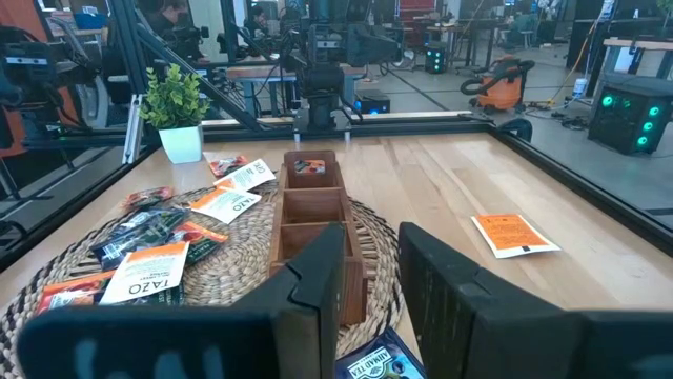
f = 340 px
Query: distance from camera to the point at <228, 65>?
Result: Approx. 2087mm
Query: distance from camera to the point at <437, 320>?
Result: Approx. 76mm
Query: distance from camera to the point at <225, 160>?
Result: Approx. 632mm
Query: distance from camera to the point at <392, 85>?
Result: Approx. 3565mm
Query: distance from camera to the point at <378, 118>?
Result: Approx. 807mm
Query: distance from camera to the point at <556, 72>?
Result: Approx. 3646mm
